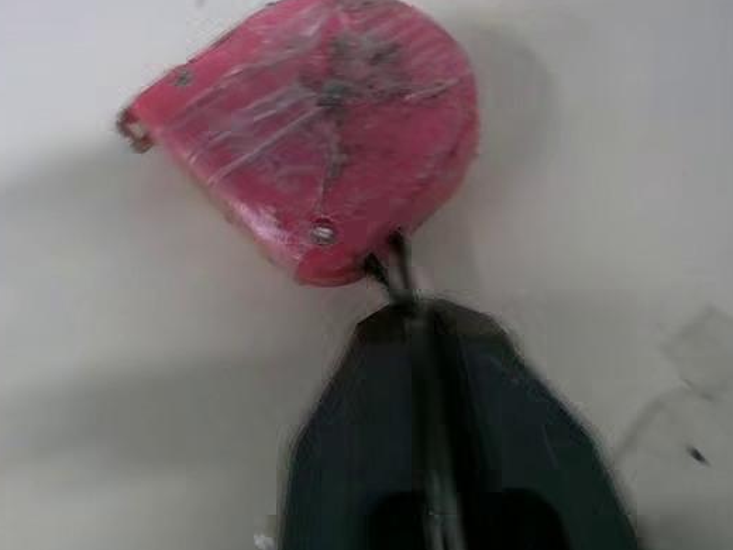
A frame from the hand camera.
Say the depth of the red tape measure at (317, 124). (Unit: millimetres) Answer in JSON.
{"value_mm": 96}
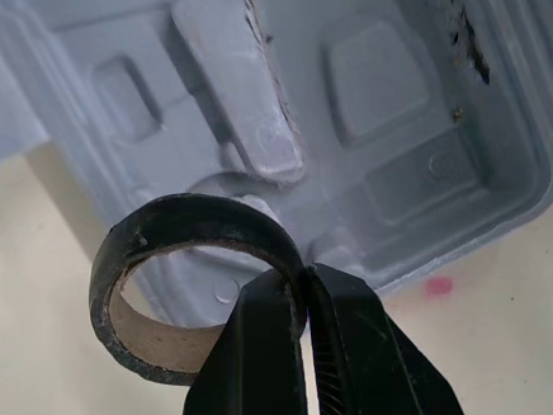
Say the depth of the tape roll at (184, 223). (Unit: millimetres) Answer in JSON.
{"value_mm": 83}
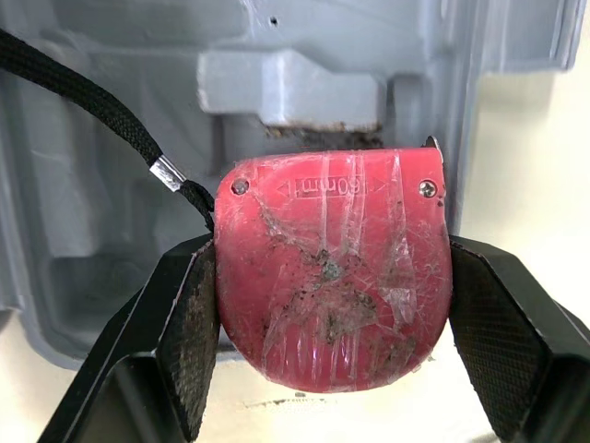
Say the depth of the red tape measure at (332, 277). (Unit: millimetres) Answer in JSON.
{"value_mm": 82}
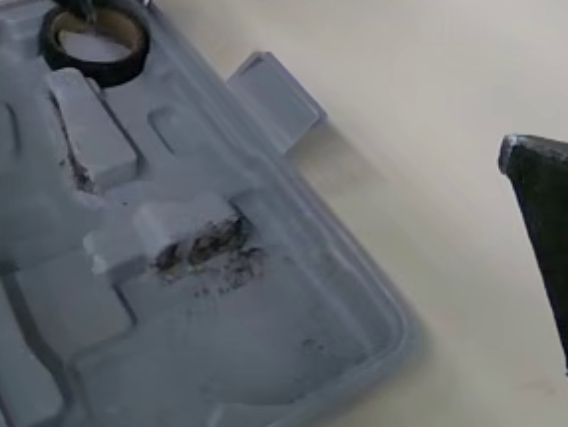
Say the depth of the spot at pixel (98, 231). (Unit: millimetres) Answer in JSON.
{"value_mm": 243}
